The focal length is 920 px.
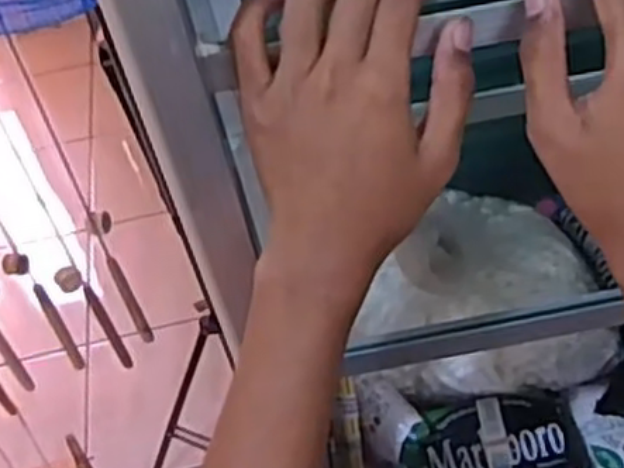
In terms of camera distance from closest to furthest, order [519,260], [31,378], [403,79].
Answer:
[403,79], [519,260], [31,378]

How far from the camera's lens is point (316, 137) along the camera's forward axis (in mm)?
397

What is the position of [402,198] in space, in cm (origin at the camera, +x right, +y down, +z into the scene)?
(4.0, -1.6, 40.3)

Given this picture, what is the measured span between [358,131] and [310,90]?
1.04 inches

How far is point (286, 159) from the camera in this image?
1.326 ft

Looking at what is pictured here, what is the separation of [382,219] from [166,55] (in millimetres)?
112

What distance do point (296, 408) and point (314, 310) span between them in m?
0.043

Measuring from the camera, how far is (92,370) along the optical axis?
4.623ft

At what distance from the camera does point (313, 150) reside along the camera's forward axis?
1.308ft

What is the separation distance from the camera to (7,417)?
1386 mm

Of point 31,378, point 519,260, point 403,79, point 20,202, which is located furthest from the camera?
point 31,378

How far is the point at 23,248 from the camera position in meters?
1.245

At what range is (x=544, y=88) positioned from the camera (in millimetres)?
386

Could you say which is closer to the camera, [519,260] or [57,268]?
[519,260]

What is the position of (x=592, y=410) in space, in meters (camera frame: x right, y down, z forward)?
(0.219, 0.139, 0.699)

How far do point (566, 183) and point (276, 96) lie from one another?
0.428ft

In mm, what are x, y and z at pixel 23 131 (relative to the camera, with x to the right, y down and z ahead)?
(-342, -121, 1156)

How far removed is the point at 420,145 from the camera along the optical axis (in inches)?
15.91

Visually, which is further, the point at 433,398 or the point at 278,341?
the point at 433,398

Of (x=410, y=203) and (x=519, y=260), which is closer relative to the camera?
(x=410, y=203)

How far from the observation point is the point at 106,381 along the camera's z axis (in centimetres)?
142.8

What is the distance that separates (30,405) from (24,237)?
28.9 centimetres
